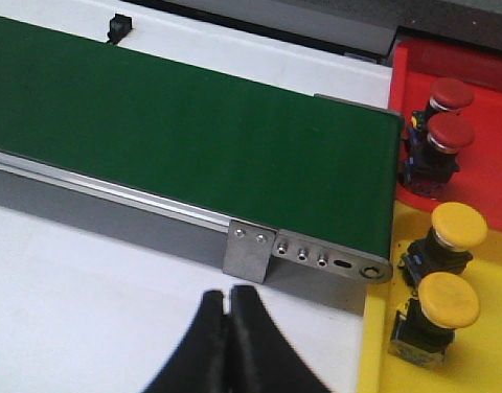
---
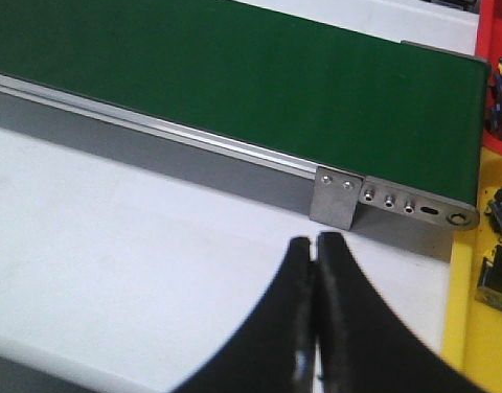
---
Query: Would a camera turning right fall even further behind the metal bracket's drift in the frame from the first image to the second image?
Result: No
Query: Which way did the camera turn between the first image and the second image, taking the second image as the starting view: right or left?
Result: Right
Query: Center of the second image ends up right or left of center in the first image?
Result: Left
